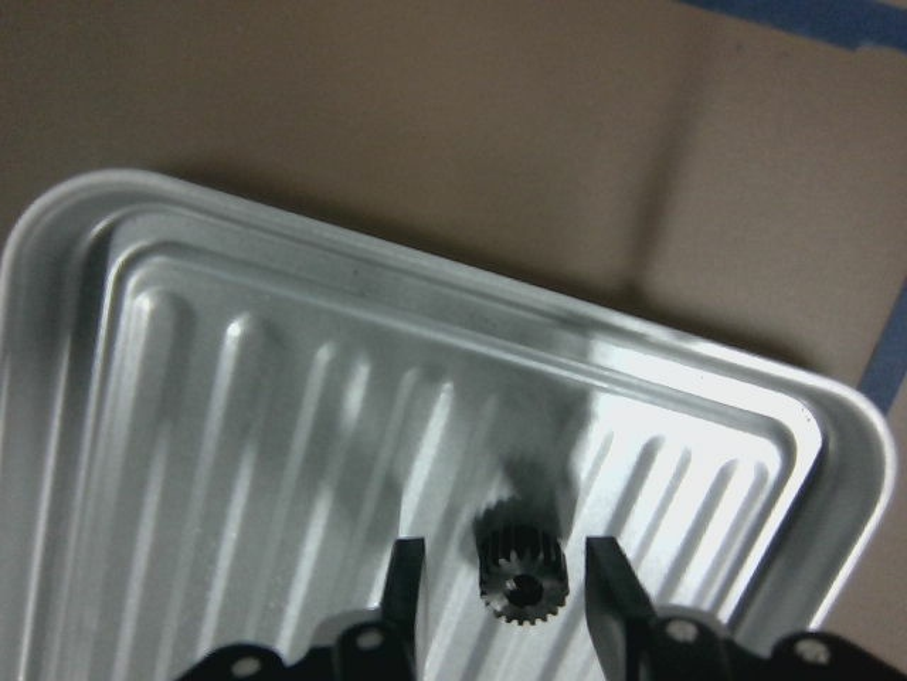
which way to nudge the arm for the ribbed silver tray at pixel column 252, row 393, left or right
left
